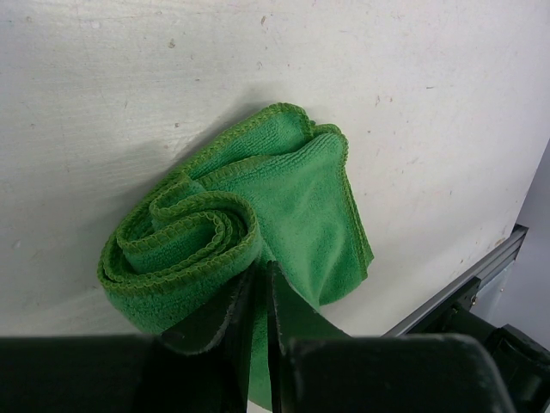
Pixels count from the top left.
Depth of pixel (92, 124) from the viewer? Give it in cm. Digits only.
12.1
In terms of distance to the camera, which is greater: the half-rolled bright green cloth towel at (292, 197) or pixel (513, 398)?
pixel (513, 398)
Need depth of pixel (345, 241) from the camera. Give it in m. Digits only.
0.219
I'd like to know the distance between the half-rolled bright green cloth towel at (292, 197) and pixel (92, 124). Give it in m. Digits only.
0.098
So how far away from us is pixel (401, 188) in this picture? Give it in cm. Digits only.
28.0
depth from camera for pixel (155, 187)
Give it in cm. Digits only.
14.3
